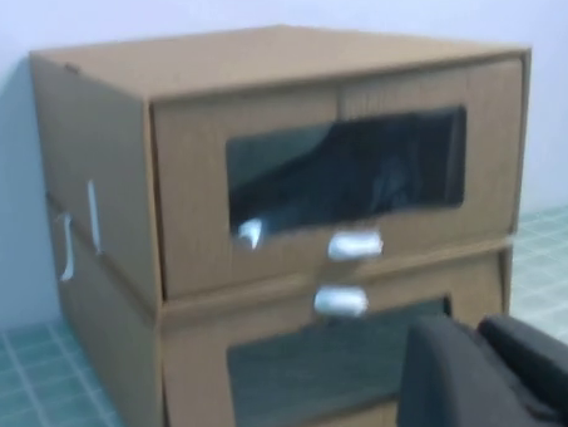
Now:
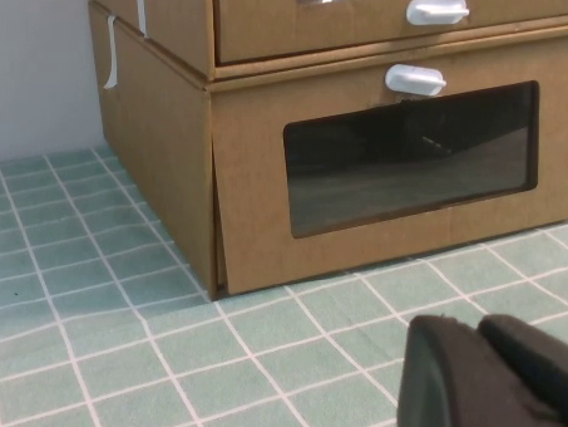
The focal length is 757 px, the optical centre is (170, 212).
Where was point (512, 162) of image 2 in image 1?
hidden
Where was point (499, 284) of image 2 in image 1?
out of view
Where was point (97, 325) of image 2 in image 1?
out of view
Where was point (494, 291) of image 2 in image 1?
out of view
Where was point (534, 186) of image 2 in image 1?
hidden
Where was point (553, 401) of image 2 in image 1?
on the gripper
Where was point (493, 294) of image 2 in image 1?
out of view
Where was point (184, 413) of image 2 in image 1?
out of view
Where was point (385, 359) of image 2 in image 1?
out of view
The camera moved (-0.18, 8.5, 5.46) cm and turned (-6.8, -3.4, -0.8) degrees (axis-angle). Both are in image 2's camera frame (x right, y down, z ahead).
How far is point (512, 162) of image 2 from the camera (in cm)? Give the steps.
Match in image 1: hidden, so can't triangulate
Estimated depth ≈ 53.9 cm
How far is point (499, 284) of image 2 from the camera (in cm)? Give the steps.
Match in image 1: out of view, so can't triangulate
Estimated depth ≈ 49.5 cm
